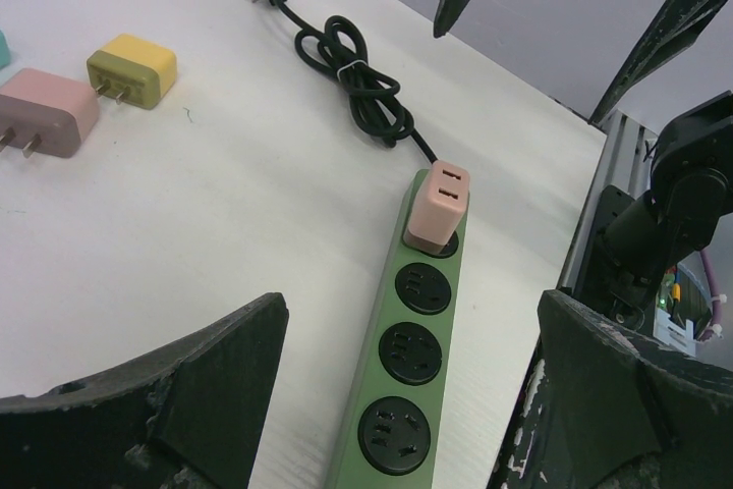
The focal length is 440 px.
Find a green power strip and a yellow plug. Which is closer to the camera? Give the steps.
Green power strip: pixel (388, 432), depth ≈ 21.2 cm
Yellow plug: pixel (133, 65), depth ≈ 29.9 cm
Compare the depths: 21.2 < 29.9
Closer: green power strip
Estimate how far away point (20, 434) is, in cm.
5.0
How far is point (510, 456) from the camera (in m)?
0.259
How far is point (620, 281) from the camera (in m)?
0.375
